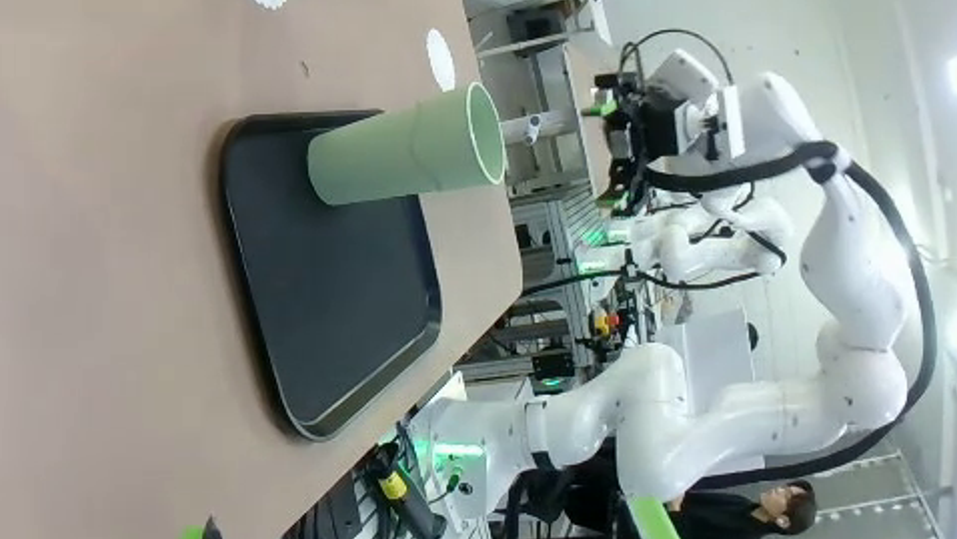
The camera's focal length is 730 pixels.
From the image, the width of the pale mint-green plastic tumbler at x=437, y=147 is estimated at 6.8 cm.
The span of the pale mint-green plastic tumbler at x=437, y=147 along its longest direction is 16.8 cm.
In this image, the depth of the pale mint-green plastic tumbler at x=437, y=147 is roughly 56.3 cm.
